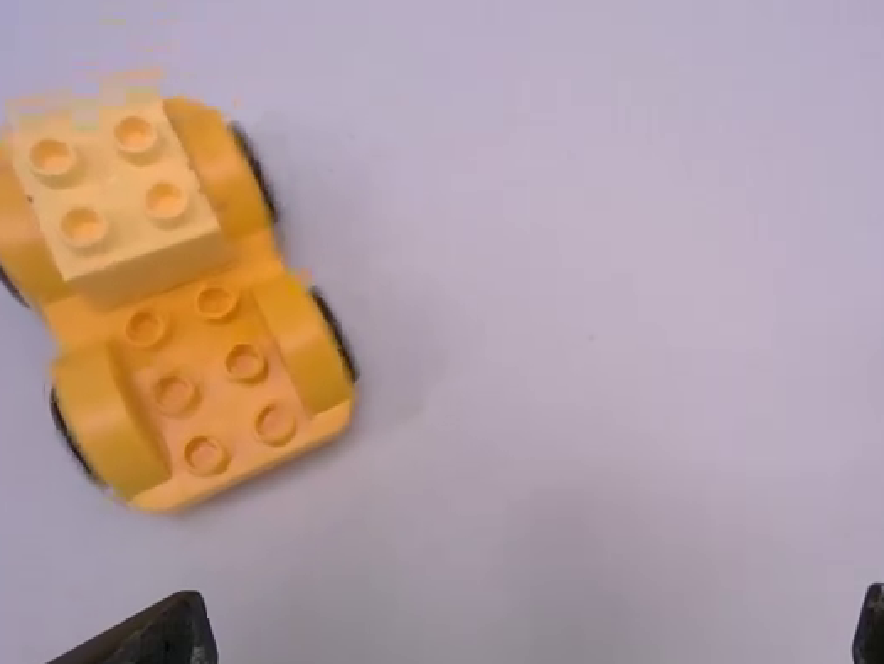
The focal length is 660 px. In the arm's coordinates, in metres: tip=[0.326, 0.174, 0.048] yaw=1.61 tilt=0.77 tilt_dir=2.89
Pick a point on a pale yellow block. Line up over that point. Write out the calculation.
Pale yellow block: pixel (118, 189)
Going straight down, the gripper lands at: (454, 603)
Error right in the image ~ -0.080 m
Error up in the image ~ 0.085 m
Image right, in the arm's axes = (cos(yaw), sin(yaw)) = (cos(1.61), sin(1.61)) = (-0.039, 0.999)
Image up, in the arm's axes = (-sin(yaw), cos(yaw)) = (-0.999, -0.039)
Move = error right * image right + error up * image up = -0.080 * (-0.039, 0.999) + 0.085 * (-0.999, -0.039) = (-0.082, -0.083) m
Goal = tip + move = (0.326, 0.174) + (-0.082, -0.083) = (0.244, 0.091) m
Length of the move = sqrt((-0.082)**2 + (-0.083)**2) = 0.117 m
Already lined up (within 0.02 m)? 0.117 >= 0.02, so no
